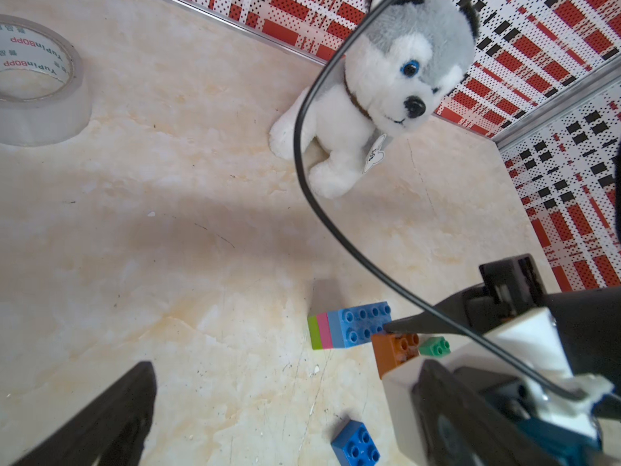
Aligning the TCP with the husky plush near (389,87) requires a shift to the right.
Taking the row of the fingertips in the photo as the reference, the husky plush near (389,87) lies above it.
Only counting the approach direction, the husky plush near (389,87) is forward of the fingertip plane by 21.5 cm.
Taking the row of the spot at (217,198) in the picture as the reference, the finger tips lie below it.
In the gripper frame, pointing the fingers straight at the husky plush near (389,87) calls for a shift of 9.6 cm right and 7.7 cm up.
